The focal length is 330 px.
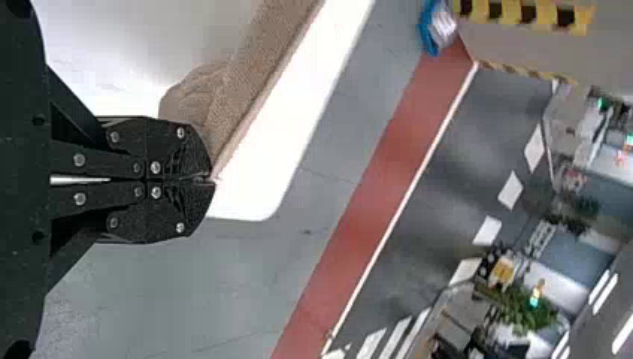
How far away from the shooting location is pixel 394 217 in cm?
304.2

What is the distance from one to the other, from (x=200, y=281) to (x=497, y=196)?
5733 mm

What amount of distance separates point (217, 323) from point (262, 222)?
67.1 centimetres

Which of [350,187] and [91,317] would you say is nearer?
[91,317]

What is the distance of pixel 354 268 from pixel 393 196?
2.391 feet

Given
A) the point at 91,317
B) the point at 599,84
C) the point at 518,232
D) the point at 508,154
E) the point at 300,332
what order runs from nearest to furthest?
the point at 91,317 < the point at 599,84 < the point at 300,332 < the point at 508,154 < the point at 518,232

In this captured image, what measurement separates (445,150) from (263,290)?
2210 millimetres

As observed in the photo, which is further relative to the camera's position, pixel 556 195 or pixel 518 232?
pixel 556 195

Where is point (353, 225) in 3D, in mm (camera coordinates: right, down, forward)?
(247, 366, 2534)

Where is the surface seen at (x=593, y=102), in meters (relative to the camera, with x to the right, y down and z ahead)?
(5.343, -1.485, 6.307)

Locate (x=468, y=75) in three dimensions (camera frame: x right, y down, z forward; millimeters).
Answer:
(1283, -897, 2822)

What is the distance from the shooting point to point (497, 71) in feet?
10.73

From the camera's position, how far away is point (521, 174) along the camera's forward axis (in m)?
6.51

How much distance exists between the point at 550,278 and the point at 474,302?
629.2 centimetres

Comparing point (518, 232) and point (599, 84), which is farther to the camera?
point (518, 232)

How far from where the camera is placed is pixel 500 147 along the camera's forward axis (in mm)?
4589

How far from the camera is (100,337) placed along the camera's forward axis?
4.483 ft

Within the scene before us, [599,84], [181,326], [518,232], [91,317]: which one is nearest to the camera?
[91,317]

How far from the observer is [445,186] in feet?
12.09

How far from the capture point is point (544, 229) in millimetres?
12430

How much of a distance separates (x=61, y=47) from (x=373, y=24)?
5.505 feet

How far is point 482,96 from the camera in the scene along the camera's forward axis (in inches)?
129.68

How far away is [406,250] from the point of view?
368.5 centimetres
